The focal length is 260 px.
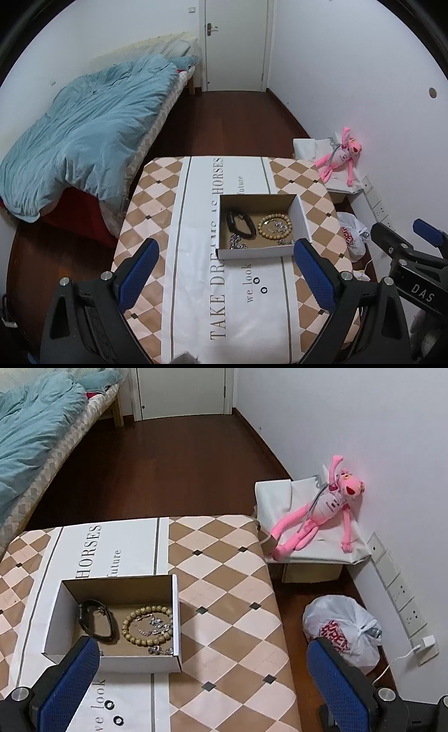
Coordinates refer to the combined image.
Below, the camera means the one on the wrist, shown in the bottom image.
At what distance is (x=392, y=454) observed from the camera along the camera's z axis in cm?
62.1

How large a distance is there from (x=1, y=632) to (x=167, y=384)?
235.1 centimetres

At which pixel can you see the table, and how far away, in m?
(230,598), 0.414 m

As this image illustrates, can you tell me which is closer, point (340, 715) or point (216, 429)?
point (340, 715)

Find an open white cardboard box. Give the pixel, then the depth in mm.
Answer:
(137, 663), 286 mm

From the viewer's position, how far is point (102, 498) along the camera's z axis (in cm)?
133.0

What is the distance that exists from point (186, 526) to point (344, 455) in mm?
705

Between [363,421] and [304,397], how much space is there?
0.459 metres

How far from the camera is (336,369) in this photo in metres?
0.750

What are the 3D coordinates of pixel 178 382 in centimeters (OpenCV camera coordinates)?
(-37.5, -153.1, 199.6)

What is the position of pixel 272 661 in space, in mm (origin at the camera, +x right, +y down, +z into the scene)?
(71, 157, 344)

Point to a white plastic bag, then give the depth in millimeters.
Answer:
(342, 633), 648 millimeters

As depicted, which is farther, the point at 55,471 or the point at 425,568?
the point at 55,471

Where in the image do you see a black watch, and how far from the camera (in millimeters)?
(97, 619), 368 millimeters

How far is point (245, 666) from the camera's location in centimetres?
33.8

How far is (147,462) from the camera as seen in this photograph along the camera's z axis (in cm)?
161.6

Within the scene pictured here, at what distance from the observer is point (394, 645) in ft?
2.189

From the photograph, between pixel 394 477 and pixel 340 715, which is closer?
pixel 340 715

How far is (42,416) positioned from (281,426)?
4.046 feet

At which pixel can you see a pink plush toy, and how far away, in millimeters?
[318,508], 886 millimeters

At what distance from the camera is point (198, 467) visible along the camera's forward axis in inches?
61.85

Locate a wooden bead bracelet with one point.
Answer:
(147, 626)

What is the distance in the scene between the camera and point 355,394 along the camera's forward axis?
2.326ft
